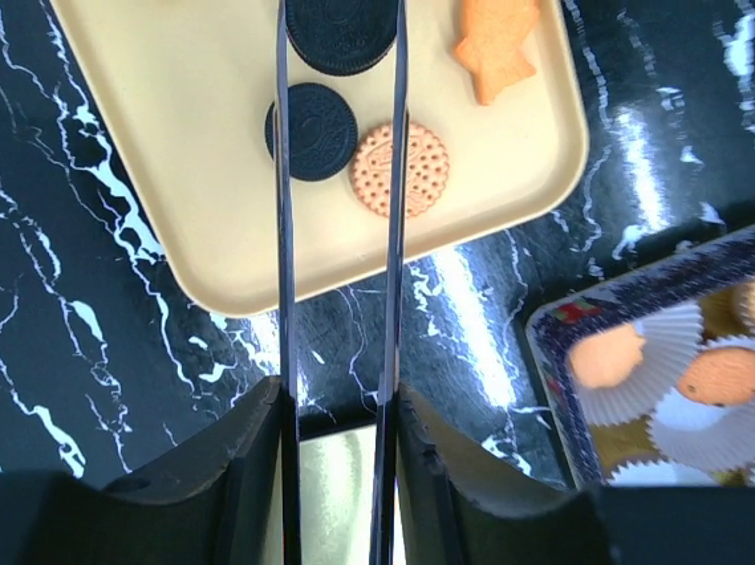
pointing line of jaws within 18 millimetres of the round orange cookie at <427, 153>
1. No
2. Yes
1
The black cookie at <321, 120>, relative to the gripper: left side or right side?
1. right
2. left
2
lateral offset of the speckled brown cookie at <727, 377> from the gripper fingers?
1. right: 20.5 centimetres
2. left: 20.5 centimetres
1
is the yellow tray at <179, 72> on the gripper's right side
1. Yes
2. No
2
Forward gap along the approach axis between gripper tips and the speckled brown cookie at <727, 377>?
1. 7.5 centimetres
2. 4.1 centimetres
1
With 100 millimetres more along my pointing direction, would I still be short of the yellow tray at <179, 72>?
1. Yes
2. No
1
